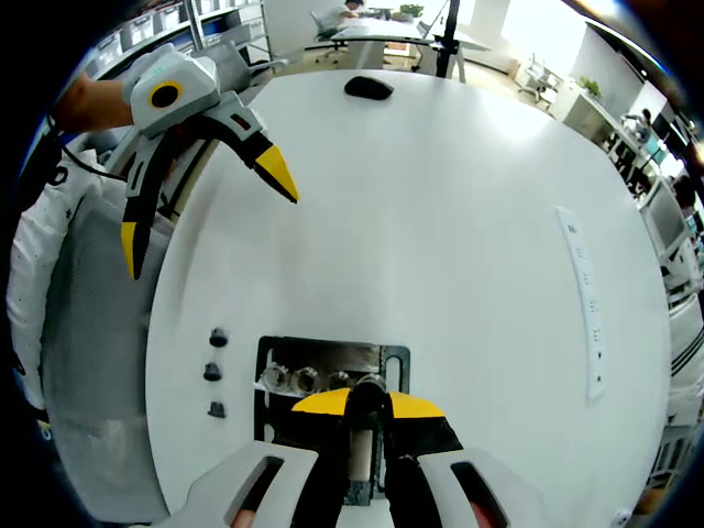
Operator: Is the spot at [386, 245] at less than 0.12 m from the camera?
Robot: nope
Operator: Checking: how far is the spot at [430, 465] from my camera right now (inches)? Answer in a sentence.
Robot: The spot at [430, 465] lies at roughly 1.9 in from the camera.
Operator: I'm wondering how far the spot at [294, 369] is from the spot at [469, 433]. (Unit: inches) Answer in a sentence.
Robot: A string stretched from the spot at [469, 433] to the spot at [294, 369] would measure 6.7 in.
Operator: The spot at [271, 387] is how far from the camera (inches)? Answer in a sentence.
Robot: The spot at [271, 387] has a depth from the camera of 5.4 in.
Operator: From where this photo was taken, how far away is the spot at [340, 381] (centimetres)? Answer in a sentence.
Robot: The spot at [340, 381] sits 14.2 cm from the camera.
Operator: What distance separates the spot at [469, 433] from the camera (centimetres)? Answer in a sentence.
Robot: The spot at [469, 433] has a depth from the camera of 16.9 cm.
